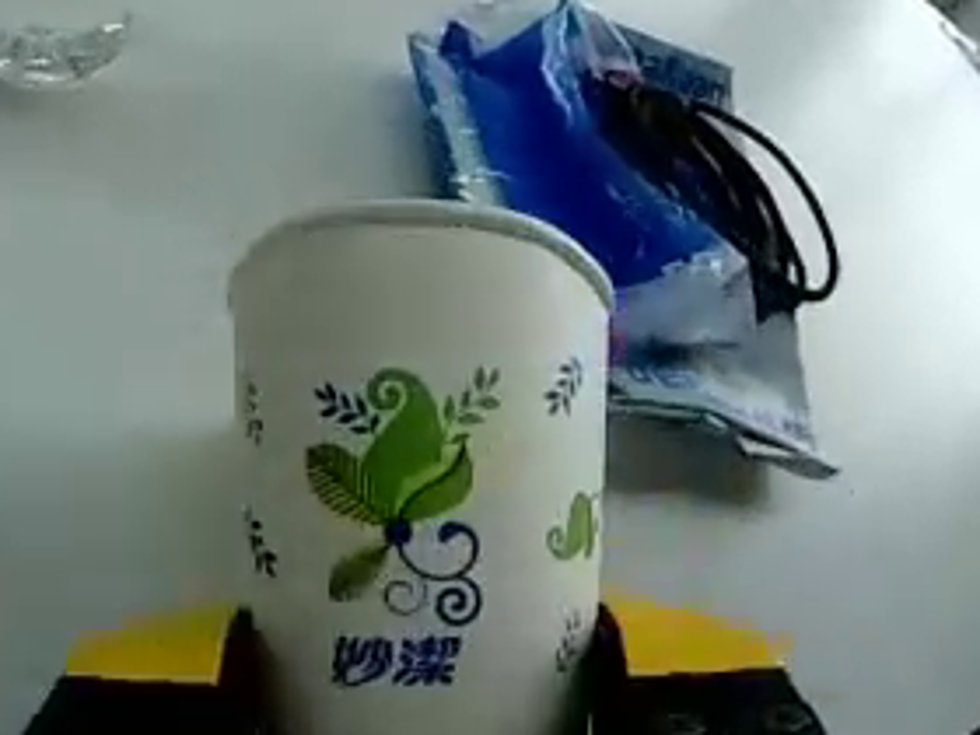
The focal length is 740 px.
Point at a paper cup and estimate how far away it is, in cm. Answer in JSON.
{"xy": [421, 337], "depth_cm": 9.9}
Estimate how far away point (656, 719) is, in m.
0.077
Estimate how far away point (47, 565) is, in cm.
13.1
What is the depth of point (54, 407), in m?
0.151
